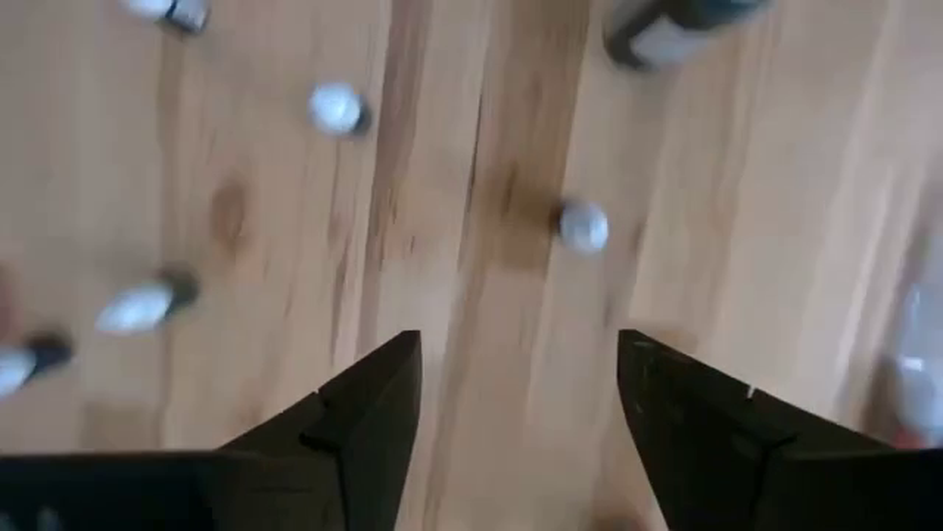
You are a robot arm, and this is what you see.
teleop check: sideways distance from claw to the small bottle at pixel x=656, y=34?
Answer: 56 mm right
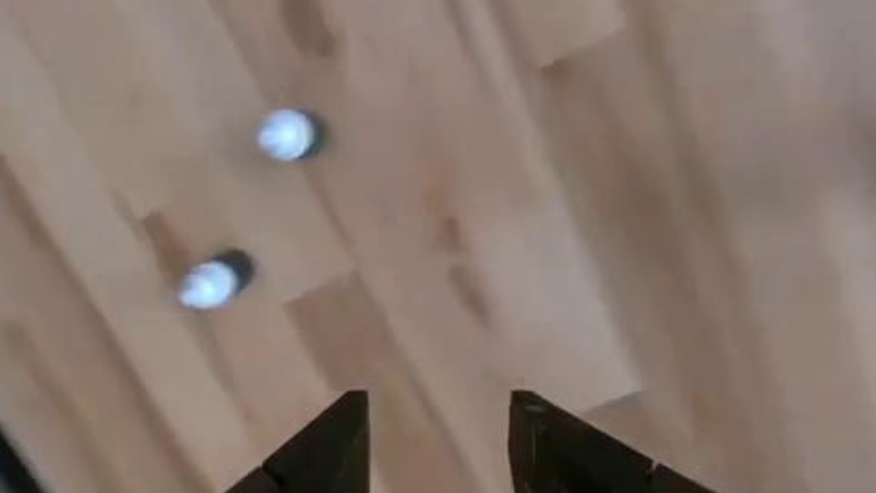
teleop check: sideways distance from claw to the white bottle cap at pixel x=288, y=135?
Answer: 45 mm left
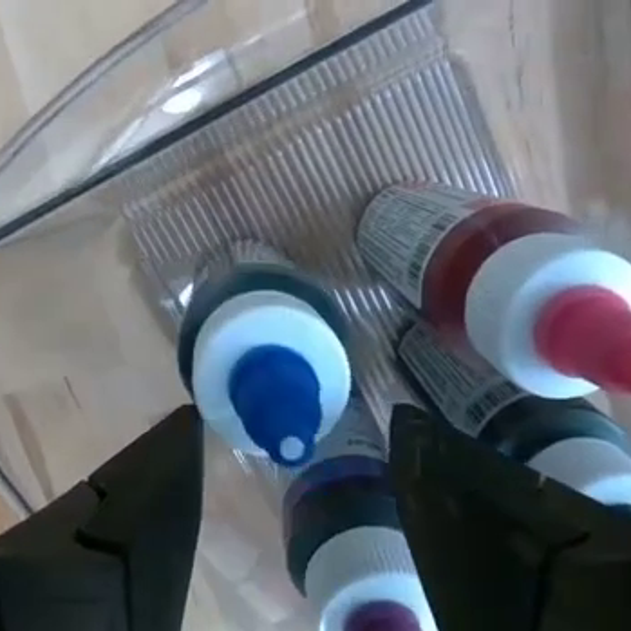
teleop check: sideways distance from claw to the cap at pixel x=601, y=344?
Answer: 43 mm right
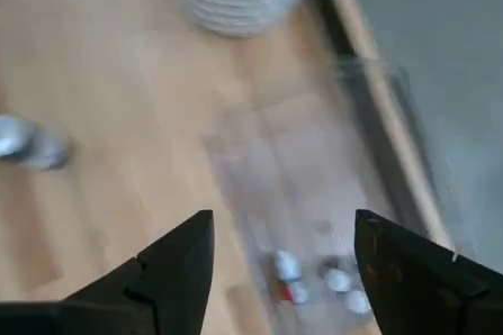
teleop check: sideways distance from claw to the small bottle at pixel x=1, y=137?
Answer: 188 mm left
